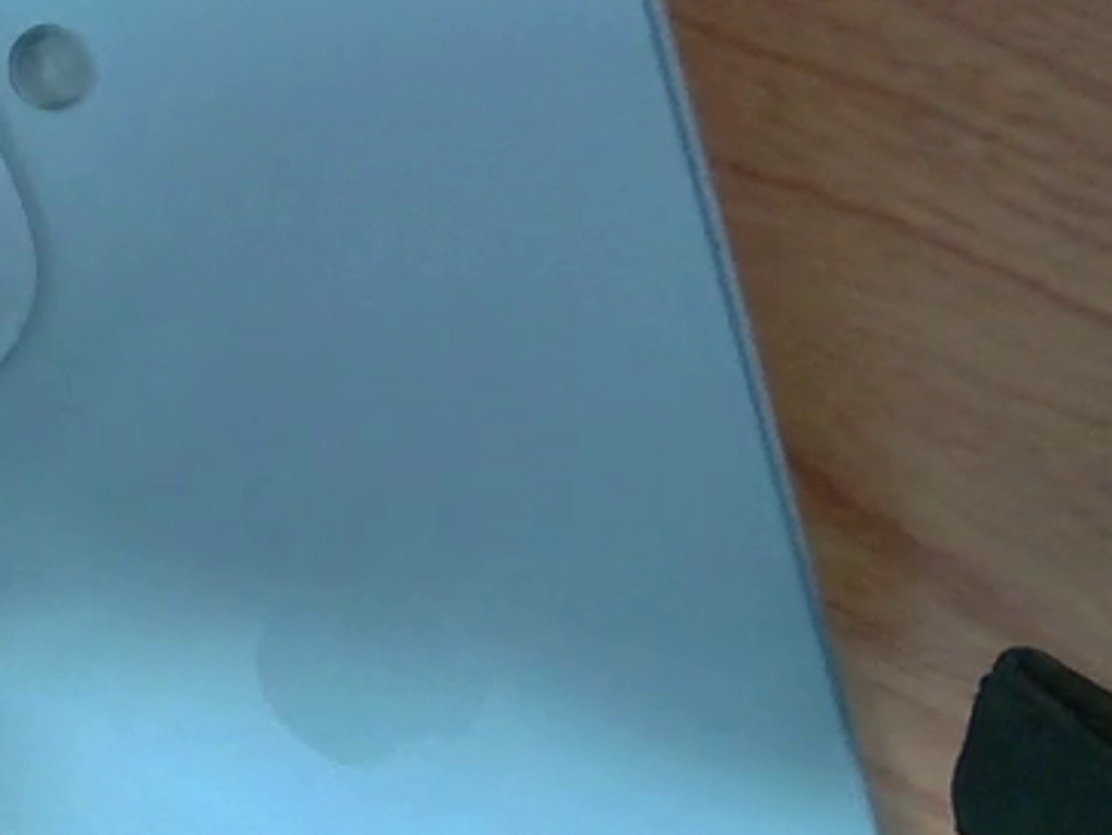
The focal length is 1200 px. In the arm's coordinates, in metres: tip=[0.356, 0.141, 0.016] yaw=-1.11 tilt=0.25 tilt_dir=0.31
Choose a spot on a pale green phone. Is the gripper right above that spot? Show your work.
Pale green phone: pixel (297, 431)
Where the gripper would land: (404, 677)
Offset right in the image ≈ -0.007 m
Offset up in the image ≈ 0.022 m
Image right, in the arm's axes = (cos(yaw), sin(yaw)) = (cos(-1.11), sin(-1.11)) = (0.445, -0.896)
Image up, in the arm's axes = (-sin(yaw), cos(yaw)) = (0.896, 0.445)
Move = offset right × image right + offset up × image up = -0.007 × (0.445, -0.896) + 0.022 × (0.896, 0.445) = (0.017, 0.016) m
Target = tip + move = (0.356, 0.141) + (0.017, 0.016) = (0.373, 0.157) m
Distance to move = √(0.017² + 0.016²) = 0.023 m
Lined up (within 0.02 m)? 0.023 ≥ 0.02, so no
